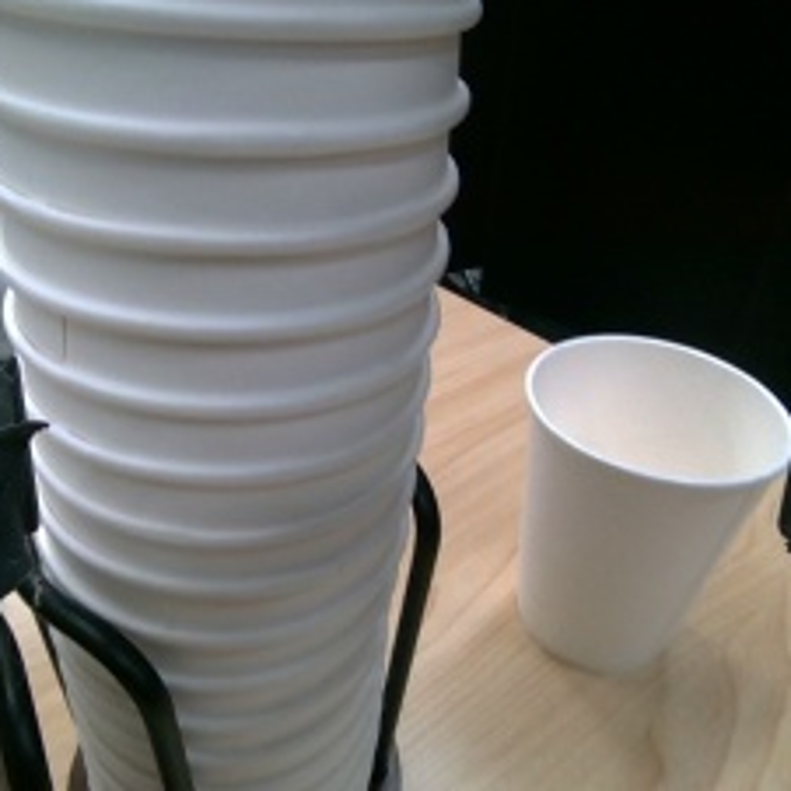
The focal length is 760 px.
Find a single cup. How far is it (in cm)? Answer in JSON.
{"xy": [645, 505], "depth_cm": 23.5}
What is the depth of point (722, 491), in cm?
22.7
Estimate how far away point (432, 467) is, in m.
0.400
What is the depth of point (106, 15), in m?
0.094
